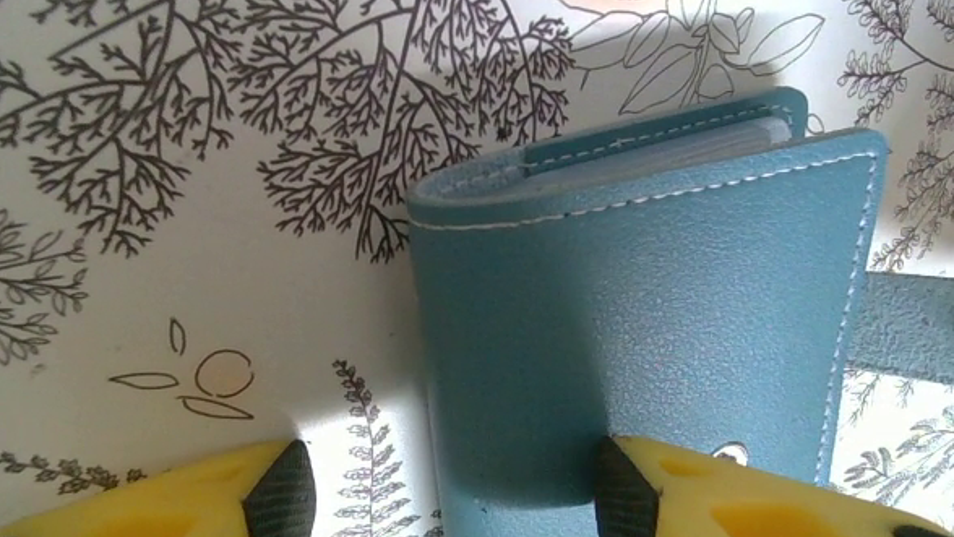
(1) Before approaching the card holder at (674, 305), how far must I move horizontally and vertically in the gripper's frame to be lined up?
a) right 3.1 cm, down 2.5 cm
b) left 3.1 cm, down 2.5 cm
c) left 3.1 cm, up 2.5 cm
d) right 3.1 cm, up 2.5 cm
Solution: d
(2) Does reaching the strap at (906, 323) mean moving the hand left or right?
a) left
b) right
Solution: b
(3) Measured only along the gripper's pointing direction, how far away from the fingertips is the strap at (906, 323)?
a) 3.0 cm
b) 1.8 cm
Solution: a
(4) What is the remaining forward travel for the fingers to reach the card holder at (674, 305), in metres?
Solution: 0.005 m
